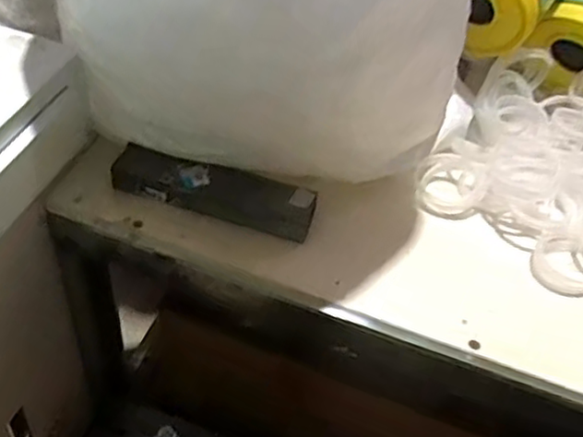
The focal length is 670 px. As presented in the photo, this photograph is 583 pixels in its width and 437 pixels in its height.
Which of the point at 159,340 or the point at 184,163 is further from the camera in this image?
the point at 159,340

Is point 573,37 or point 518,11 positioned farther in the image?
point 573,37

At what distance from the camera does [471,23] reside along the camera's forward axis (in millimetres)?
769

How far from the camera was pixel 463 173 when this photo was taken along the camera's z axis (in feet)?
2.365

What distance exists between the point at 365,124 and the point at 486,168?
184mm

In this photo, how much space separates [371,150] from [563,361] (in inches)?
9.67

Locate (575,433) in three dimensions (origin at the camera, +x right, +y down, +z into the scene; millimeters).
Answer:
(235, 179, 596)

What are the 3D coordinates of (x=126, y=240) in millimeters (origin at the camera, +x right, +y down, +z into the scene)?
(-156, 21, 618)

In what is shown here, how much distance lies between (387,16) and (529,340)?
309mm

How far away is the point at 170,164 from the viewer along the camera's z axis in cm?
63.1

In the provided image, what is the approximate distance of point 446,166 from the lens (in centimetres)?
72.2

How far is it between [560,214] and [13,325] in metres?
0.581

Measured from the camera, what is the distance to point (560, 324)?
2.067 ft

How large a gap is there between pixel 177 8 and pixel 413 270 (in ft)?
1.088

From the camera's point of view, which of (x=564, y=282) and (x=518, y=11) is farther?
(x=518, y=11)

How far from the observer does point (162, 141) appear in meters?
0.615

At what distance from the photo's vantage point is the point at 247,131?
22.72 inches

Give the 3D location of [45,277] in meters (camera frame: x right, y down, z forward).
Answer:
(-0.268, 0.065, 0.704)

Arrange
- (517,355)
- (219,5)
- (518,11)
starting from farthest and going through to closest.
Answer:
(518,11)
(517,355)
(219,5)

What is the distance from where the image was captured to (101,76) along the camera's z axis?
0.589m

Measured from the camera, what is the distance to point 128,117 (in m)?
0.612

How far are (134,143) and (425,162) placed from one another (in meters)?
0.300

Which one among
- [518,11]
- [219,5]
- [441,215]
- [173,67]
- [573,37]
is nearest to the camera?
[219,5]
